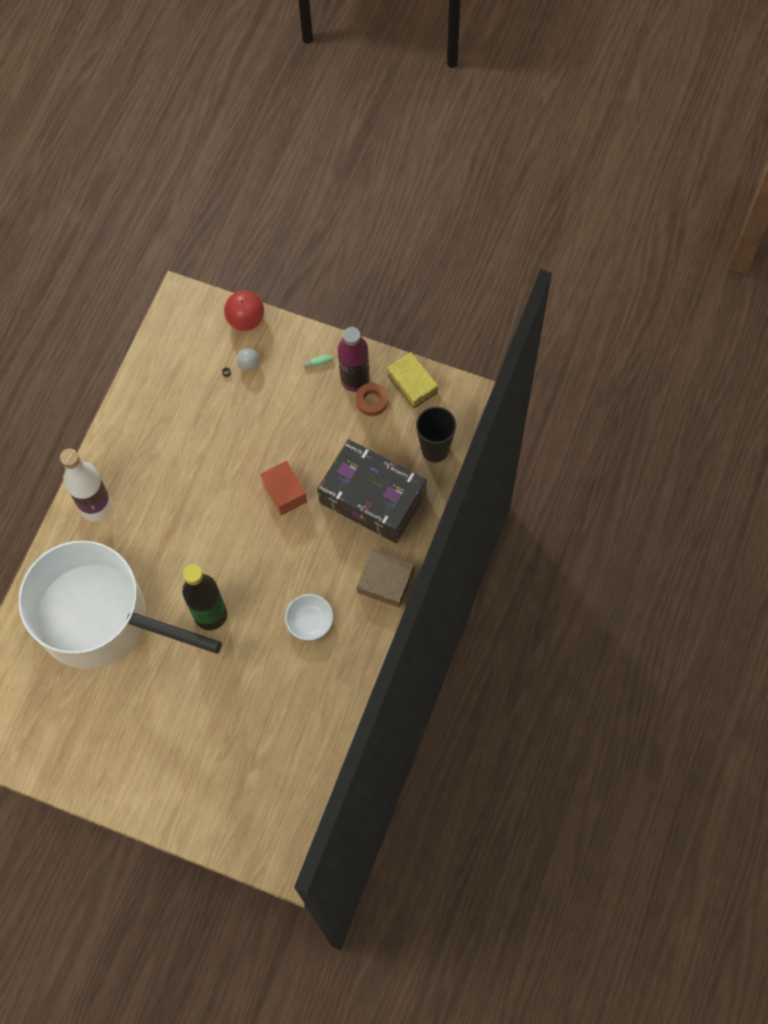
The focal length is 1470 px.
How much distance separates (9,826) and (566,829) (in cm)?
117.0

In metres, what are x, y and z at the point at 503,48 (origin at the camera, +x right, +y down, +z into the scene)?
(0.307, -1.191, 3.779)

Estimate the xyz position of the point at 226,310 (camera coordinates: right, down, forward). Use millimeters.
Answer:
(-295, -377, 2755)

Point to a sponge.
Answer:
(412, 380)

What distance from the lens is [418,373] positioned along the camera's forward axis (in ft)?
8.948

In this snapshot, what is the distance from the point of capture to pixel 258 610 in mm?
2603

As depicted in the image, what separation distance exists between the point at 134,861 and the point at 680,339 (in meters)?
1.717

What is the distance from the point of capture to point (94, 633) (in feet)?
8.494

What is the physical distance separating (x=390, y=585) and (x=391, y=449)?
0.905 ft

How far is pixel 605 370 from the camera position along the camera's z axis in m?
3.449

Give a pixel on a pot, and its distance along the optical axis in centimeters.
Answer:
(90, 607), 260.6 centimeters

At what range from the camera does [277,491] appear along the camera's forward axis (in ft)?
8.643

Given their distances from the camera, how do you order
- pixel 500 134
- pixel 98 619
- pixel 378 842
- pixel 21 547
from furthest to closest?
pixel 500 134 → pixel 21 547 → pixel 378 842 → pixel 98 619

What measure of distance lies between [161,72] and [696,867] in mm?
2340

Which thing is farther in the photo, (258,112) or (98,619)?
(258,112)

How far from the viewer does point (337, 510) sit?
2.654 meters

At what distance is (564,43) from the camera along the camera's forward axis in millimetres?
3781

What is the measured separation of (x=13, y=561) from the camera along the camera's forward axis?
330.6 centimetres

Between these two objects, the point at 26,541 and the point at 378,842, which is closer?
the point at 378,842
